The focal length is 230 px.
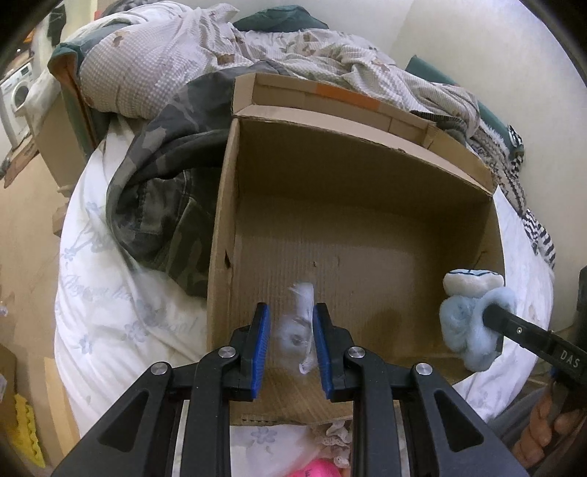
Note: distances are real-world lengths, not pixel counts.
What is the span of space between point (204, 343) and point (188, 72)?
1.296 feet

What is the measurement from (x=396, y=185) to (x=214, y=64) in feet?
1.294

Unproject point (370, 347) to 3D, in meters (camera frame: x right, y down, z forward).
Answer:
(0.084, 0.103, 0.212)

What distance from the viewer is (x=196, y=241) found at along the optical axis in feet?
0.629

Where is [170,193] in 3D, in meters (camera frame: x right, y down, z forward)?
(-0.113, -0.052, 0.186)

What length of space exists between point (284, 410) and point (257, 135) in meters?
0.179

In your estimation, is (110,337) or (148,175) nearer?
(110,337)

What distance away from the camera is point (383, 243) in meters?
0.251

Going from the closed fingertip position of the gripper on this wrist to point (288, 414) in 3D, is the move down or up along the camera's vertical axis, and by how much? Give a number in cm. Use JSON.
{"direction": "down", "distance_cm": 5.9}

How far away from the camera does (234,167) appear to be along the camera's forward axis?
14.7cm

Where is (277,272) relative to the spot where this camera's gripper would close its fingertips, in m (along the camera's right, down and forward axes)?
(-0.012, -0.013, 0.086)

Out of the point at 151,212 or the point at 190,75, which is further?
the point at 190,75

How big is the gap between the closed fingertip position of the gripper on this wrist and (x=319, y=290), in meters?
0.095

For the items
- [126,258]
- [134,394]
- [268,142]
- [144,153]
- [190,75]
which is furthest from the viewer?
[190,75]

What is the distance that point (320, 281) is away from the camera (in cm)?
22.3

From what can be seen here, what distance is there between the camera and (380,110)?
282 mm

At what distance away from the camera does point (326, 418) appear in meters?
0.102

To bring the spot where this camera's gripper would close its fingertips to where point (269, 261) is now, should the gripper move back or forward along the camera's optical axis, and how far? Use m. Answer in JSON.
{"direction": "forward", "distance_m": 0.088}

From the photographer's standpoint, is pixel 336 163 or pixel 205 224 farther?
pixel 205 224

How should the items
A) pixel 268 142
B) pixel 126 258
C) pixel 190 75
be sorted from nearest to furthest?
pixel 268 142
pixel 126 258
pixel 190 75

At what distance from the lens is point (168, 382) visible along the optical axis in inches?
2.39

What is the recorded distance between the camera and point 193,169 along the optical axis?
0.696 feet

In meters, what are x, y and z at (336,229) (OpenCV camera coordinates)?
(0.050, -0.022, 0.242)

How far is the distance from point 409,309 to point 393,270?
5.2cm

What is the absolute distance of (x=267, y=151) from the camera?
0.163m

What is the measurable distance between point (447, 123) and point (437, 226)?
181 mm

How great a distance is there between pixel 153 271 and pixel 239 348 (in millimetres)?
166
